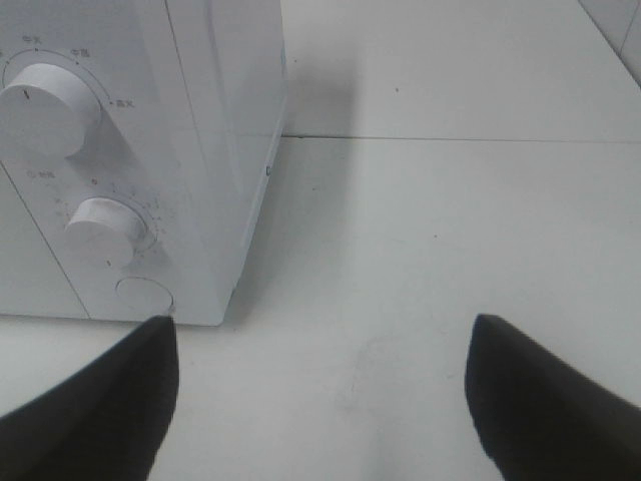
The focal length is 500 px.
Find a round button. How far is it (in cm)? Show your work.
Pixel: (143, 295)
Opposite edges: (119, 297), (171, 297)
Span in the image = 171 - 119 = 52 px
Physical span ≈ 3.4 cm
Depth = focal length · physical span / span in the image = 500 · 3.4 / 52 = 32.7 cm
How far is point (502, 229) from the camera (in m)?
0.412
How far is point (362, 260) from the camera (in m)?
0.394
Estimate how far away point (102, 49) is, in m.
0.211
